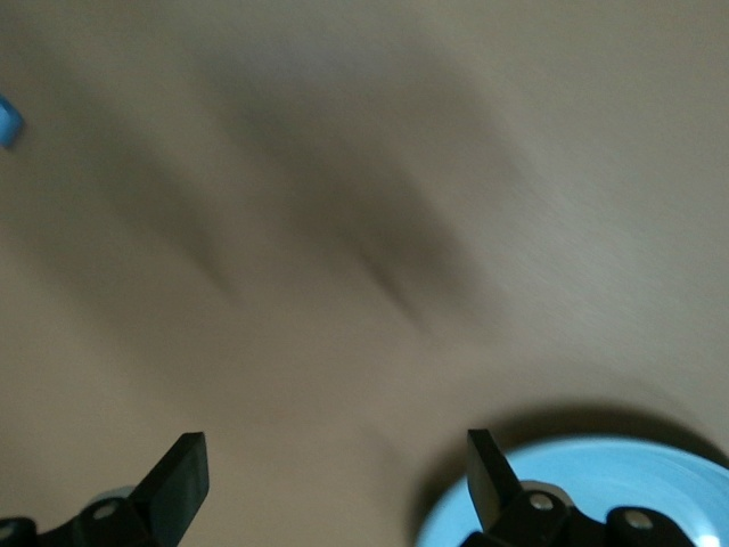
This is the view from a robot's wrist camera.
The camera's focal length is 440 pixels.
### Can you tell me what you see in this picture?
I see a plain beige surface with soft shadows across it, a round light blue object partly in view at the lower right, a small bit of something blue at the left edge, and the two black fingers of my gripper at the bottom.

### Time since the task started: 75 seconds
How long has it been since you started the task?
It has been 75 seconds since I started the task.

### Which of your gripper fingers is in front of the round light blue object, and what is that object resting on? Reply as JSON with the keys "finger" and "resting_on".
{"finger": "right", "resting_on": "beige surface"}

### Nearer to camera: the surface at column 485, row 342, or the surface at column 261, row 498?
surface at column 485, row 342

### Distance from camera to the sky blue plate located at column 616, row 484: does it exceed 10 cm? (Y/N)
Y

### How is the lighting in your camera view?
The lighting is rather dim, with soft, blurry shadows falling across the surface.

